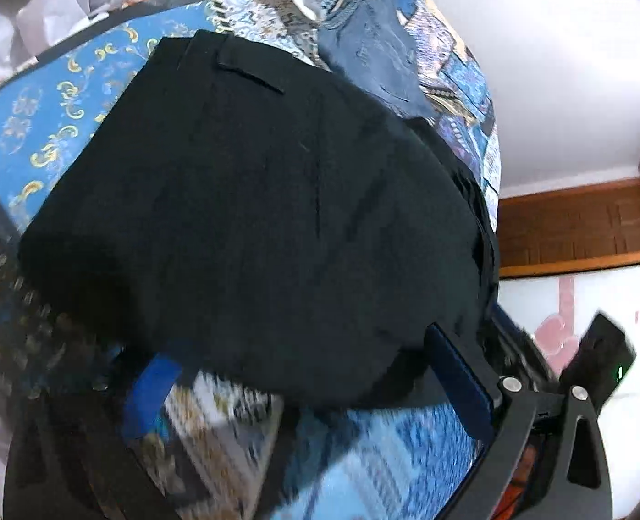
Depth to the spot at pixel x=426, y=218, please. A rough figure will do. 17 cm
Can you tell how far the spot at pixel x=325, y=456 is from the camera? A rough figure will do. 9 cm
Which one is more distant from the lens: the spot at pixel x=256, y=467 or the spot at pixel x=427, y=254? the spot at pixel x=427, y=254
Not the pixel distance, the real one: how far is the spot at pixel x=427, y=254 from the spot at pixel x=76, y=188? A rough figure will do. 18 cm
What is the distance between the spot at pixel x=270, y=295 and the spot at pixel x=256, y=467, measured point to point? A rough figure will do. 7 cm
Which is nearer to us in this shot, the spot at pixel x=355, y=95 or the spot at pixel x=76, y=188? the spot at pixel x=76, y=188
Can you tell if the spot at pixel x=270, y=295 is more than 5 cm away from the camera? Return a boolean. true
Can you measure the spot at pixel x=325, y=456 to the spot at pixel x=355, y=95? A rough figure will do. 22 cm
